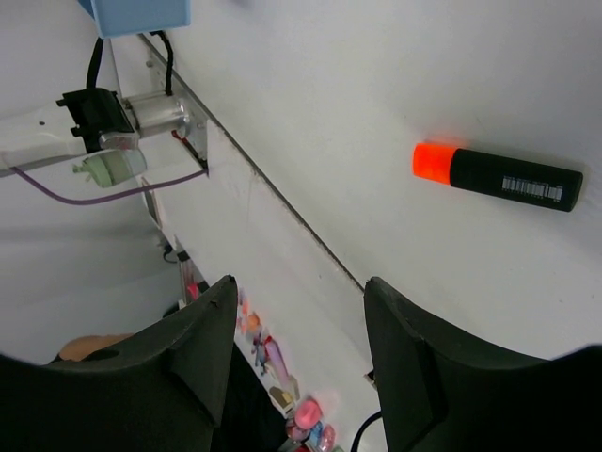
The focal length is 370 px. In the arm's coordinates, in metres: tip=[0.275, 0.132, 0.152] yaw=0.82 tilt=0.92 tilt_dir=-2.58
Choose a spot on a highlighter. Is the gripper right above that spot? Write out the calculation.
Highlighter: at (544, 185)
Where the gripper would land: (497, 170)
Offset right in the image ≈ 0.027 m
Offset up in the image ≈ 0.000 m
Image right, in the arm's axes = (cos(yaw), sin(yaw)) = (cos(0.82), sin(0.82)) = (0.682, 0.731)
Image up, in the arm's axes = (-sin(yaw), cos(yaw)) = (-0.731, 0.682)
Move = offset right · image right + offset up · image up = 0.027 · (0.682, 0.731) + 0.000 · (-0.731, 0.682) = (0.018, 0.020) m
Goal = tip + move = (0.275, 0.132) + (0.018, 0.020) = (0.293, 0.152) m
Length of the move = √(0.018² + 0.020²) = 0.027 m
Lined up (within 0.02 m)? 0.027 ≥ 0.02, so no
